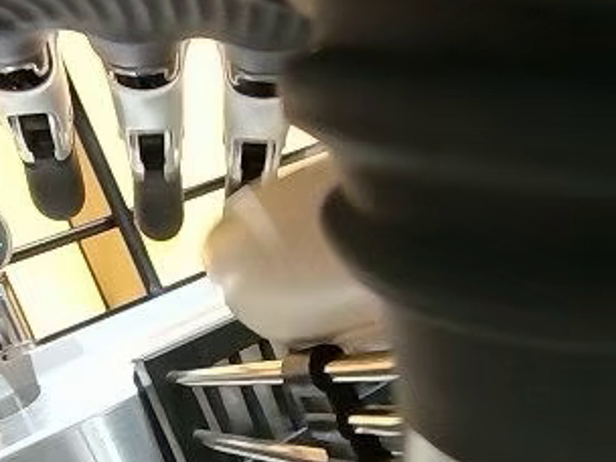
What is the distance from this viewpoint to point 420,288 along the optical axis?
65 millimetres

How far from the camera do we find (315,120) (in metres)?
0.07

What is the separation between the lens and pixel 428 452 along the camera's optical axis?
0.08 meters

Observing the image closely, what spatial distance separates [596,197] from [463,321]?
16 mm

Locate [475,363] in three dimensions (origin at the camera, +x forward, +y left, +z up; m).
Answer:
(0.067, -0.017, -0.014)

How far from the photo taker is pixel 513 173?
5.8 centimetres

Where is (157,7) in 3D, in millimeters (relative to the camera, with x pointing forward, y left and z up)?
(94, 22, 31)

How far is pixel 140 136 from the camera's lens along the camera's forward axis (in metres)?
0.18

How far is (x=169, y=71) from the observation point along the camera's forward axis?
0.510 feet

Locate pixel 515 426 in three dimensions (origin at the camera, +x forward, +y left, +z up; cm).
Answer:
(7.1, -2.2, -2.1)

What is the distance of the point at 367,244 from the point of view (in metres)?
0.07

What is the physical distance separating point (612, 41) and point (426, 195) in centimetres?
1.7

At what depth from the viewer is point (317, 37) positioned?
0.210ft

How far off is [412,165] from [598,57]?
0.59 inches

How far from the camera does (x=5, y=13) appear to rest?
9.6 centimetres

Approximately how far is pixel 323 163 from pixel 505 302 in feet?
0.37
